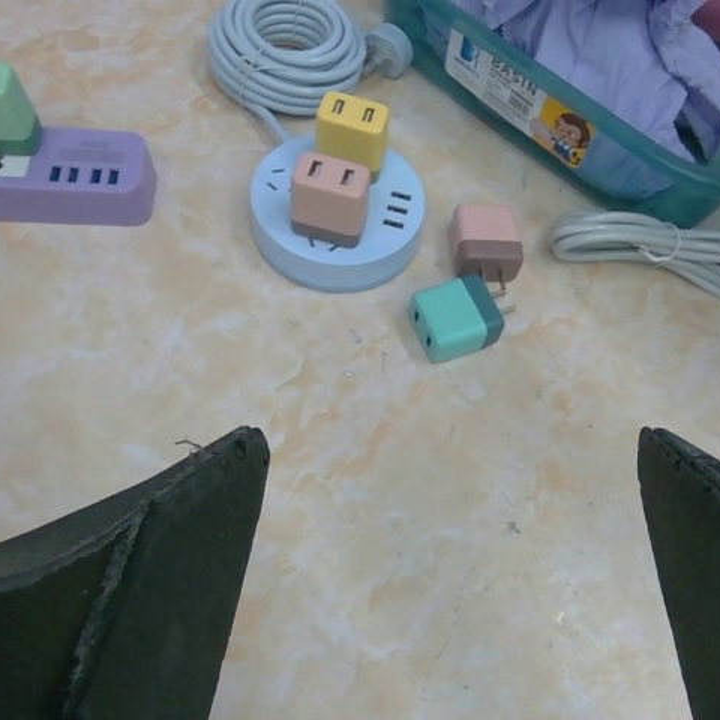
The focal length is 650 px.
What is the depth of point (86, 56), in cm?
45.8
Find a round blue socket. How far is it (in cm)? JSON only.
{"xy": [330, 269], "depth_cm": 38.3}
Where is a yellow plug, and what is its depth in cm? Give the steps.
Pixel: (353, 119)
Opposite edges: (317, 123), (385, 142)
Apparent size = sqrt((385 - 317)^2 + (142 - 123)^2) = 71 px
Physical size ≈ 4.0 cm
Distance from the camera = focal length * physical size / apparent size = 650 * 4.0 / 71 = 36.6 cm
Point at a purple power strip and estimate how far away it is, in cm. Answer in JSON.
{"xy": [87, 183], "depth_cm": 37.3}
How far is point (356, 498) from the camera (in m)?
0.346
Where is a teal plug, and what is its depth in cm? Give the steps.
Pixel: (455, 311)
Opposite edges: (416, 332), (495, 305)
Apparent size = sqrt((495 - 416)^2 + (332 - 305)^2) = 83 px
Physical size ≈ 5.0 cm
Distance from the camera = focal length * physical size / apparent size = 650 * 5.0 / 83 = 39.2 cm
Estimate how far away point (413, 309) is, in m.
0.389
